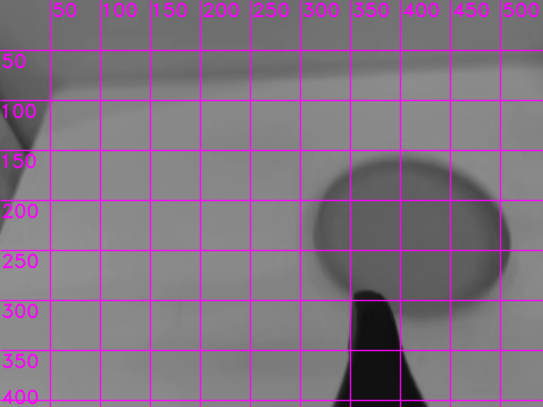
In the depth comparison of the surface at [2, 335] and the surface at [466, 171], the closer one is the surface at [2, 335].
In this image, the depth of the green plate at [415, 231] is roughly 557 millimeters.
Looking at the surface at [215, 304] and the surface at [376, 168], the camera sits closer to the surface at [215, 304].
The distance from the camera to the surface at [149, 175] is 614 millimeters.
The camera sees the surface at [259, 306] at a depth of 509 millimeters.
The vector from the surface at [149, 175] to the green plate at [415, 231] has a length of 310 millimeters.
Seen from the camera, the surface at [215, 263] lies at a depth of 540 millimeters.
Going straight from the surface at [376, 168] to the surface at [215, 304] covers 243 millimeters.
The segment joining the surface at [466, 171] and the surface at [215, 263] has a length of 306 millimeters.
